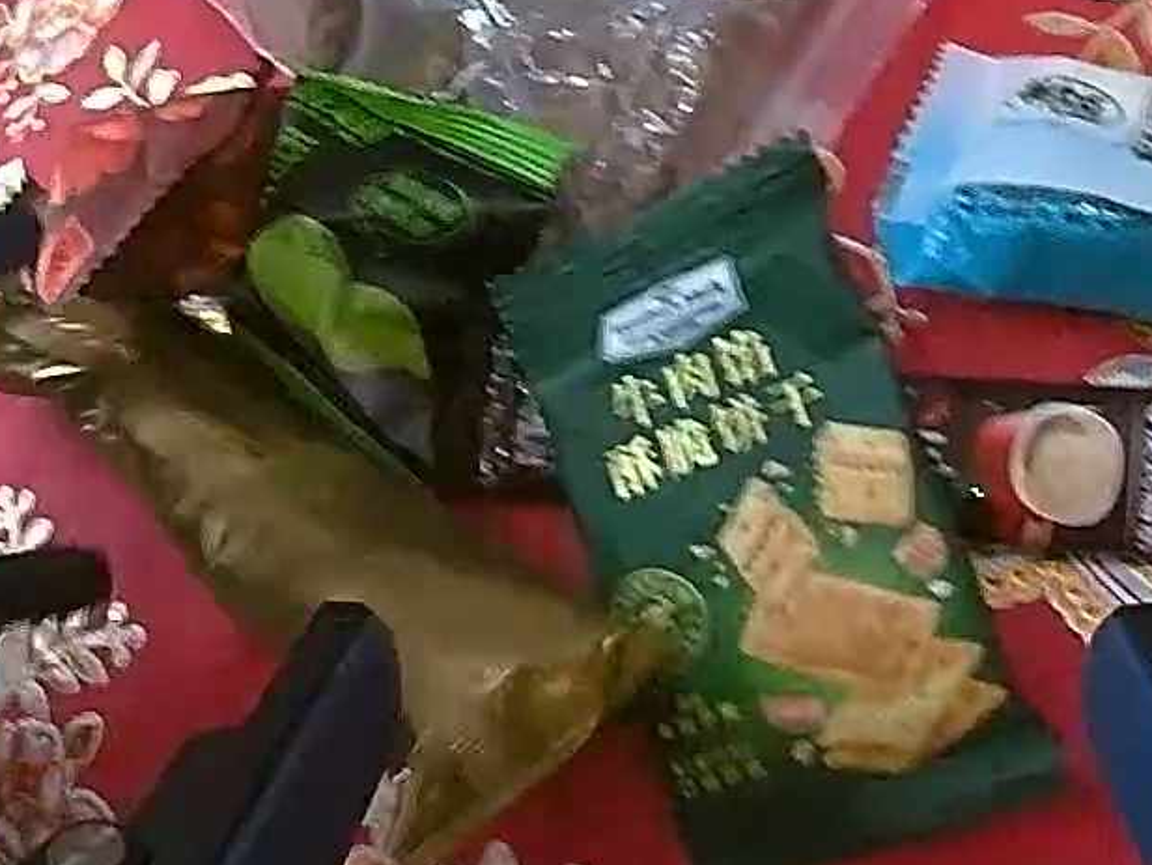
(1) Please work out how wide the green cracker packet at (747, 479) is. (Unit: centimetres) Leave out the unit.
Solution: 4.6
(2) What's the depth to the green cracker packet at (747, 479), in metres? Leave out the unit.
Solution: 0.150
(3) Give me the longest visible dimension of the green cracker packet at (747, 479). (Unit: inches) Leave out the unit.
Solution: 3.7
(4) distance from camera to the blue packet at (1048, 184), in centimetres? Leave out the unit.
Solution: 14.8
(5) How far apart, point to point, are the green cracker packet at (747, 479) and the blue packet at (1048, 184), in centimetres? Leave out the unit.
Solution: 5.6
